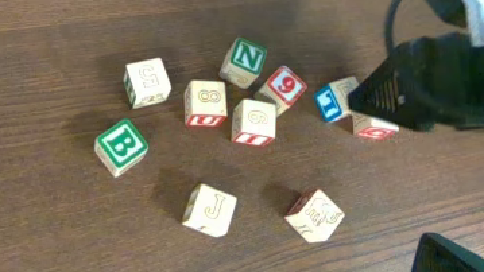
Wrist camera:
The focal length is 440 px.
If the photo is rotated 90 degrees clockwise, which ends up farther right: the pale block @ (210, 205) or the red-bordered block @ (198, 120)?
the red-bordered block
Which of the red-bordered block @ (198, 120) or the pale block @ (210, 205) would a wiper moving upward from the image's bottom border reach sooner?
the pale block
